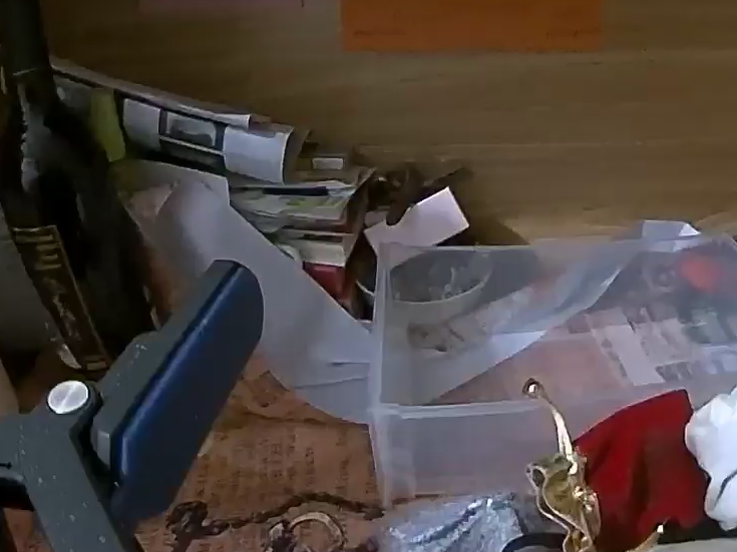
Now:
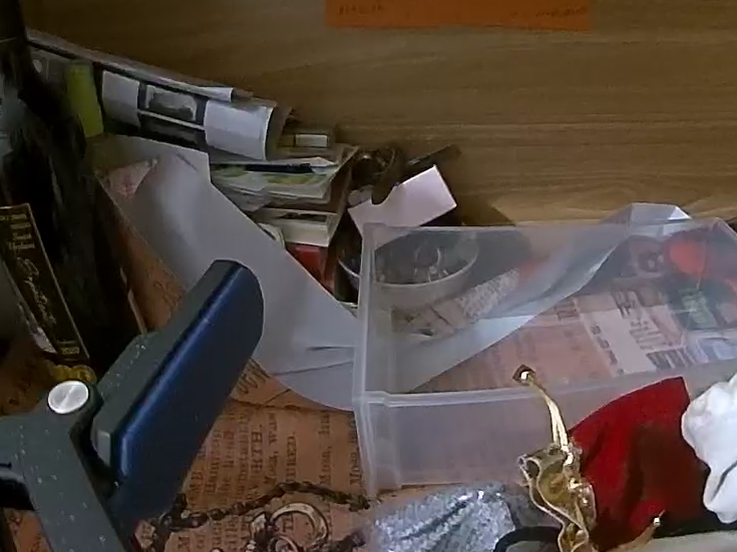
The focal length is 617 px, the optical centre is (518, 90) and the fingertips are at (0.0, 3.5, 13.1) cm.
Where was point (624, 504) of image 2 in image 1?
[629, 511]
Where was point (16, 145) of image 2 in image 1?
[42, 169]
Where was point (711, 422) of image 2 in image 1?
[713, 432]
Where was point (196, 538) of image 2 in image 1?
[216, 544]
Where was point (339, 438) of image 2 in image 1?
[356, 449]
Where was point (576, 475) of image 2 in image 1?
[580, 483]
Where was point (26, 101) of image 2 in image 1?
[51, 127]
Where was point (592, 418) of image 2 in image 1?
[597, 428]
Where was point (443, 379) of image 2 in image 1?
[457, 392]
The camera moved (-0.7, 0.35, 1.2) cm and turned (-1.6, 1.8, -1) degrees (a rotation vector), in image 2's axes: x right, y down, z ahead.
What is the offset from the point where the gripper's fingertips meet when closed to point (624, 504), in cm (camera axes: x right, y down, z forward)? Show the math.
In image 1: (629, 511)
Lens distortion: significant, but it mostly cancels in the depth
Without the rotation = (629, 511) rotated by (1.6, -1.8, 1) degrees = (600, 486)
Parallax in x = 600 - 624 = -24 px
Pixels from centre = 600 - 518 = 82 px
Depth = (focal length · move right - pixels from centre · move ahead) / parallax = (617 · (-0.7) - 82 · 1.2) / (-24) = (-431.9 - 98.4) / (-24) = -530.3 / (-24) = 22.1 cm
Right of the camera ≈ 4.6 cm
Down from the camera ≈ 18.0 cm
From the fingertips = (right, down, depth) - fingertips = (4.6, 18.0, 22.1) - (0.0, 3.5, 13.1) = (4.6, 14.5, 9.0) cm
If I closed now, would that point be between the fingertips? no
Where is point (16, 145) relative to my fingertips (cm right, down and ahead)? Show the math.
In image 1: (42, 169)
Lens distortion: too large to triangulate
Depth by eye ≈ 22.3 cm
Right of the camera ≈ -24.2 cm
Down from the camera ≈ 2.7 cm
From the fingertips = (right, down, depth) - fingertips = (-24.2, 2.7, 22.3) - (0.0, 3.5, 13.1) = (-24.2, -0.8, 9.2) cm
If I closed now, would that point be between the fingertips? no
